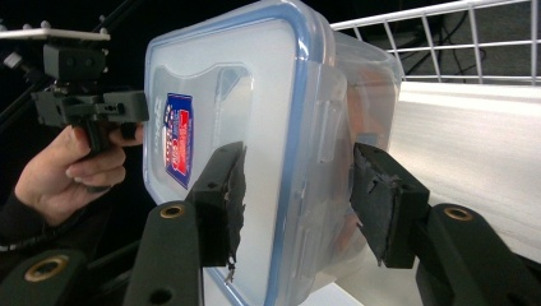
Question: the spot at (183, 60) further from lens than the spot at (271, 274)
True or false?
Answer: true

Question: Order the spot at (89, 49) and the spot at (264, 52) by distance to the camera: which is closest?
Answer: the spot at (264, 52)

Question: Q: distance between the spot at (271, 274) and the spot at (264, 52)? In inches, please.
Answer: around 3.0in

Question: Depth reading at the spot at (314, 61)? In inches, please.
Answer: around 3.2in

